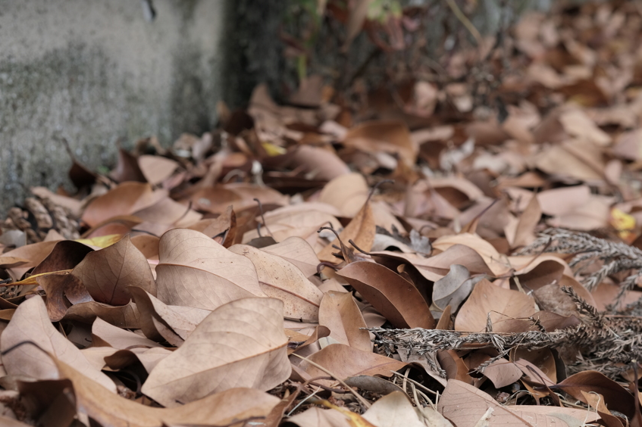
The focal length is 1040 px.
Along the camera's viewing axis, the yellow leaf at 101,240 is 63.2 centimetres out.
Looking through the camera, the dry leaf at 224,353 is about 50.3 centimetres away.
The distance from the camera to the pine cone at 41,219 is 66.8 centimetres.
